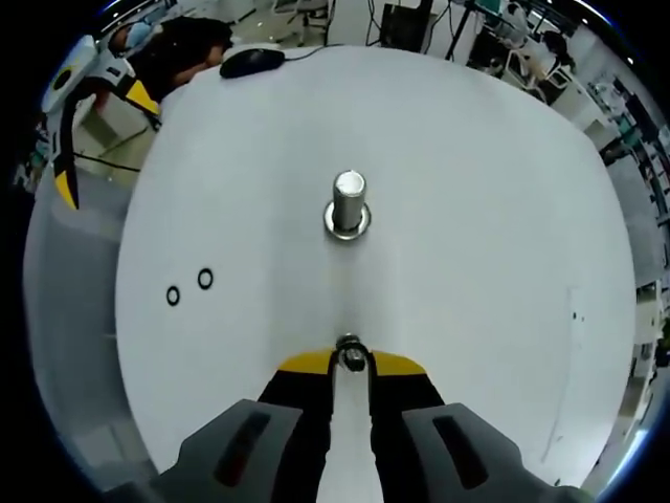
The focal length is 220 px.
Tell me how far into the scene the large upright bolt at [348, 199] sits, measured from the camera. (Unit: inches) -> 4.6 inches
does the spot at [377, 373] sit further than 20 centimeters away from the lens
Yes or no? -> No
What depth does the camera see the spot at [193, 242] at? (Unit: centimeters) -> 17.2 centimeters
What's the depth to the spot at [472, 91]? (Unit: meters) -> 0.246 meters
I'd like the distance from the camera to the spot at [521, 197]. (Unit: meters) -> 0.198 meters
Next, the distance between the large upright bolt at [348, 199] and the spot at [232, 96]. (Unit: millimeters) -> 266 millimeters
